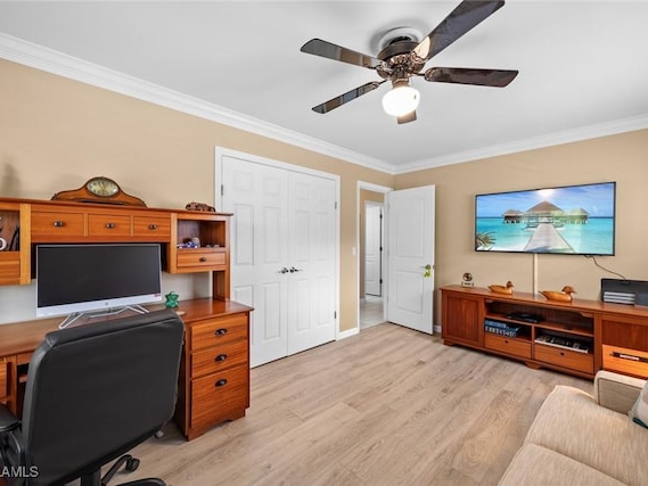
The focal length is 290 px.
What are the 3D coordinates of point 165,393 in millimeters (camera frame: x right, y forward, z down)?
(-704, 1301, 668)

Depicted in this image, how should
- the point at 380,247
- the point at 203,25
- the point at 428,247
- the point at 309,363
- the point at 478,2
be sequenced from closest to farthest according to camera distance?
the point at 478,2 < the point at 203,25 < the point at 309,363 < the point at 428,247 < the point at 380,247

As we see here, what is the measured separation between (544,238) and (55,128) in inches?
178

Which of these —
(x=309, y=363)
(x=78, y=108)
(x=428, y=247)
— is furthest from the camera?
(x=428, y=247)

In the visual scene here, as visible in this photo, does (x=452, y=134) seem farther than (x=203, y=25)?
Yes

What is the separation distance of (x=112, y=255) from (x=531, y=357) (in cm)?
387

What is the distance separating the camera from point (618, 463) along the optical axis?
1144 millimetres

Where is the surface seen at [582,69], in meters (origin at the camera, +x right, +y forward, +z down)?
(1.80, 2.02, -1.20)

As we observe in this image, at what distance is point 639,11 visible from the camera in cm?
152

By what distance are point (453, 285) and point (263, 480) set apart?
328 centimetres

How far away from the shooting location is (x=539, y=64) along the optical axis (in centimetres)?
196

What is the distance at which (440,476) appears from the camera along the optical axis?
165 cm

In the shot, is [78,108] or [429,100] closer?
[78,108]

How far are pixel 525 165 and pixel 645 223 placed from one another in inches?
47.3

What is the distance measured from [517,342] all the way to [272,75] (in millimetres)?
3476

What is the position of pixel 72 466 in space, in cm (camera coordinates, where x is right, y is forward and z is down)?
(-92, 106, 81)

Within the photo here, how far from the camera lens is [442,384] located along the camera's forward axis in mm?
2655

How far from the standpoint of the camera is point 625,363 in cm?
236

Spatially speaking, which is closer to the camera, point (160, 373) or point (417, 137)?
point (160, 373)

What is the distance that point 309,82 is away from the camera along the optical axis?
2211 mm

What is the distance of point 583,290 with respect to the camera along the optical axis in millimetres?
3079

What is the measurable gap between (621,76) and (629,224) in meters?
1.51

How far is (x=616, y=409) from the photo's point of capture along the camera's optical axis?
4.94 feet
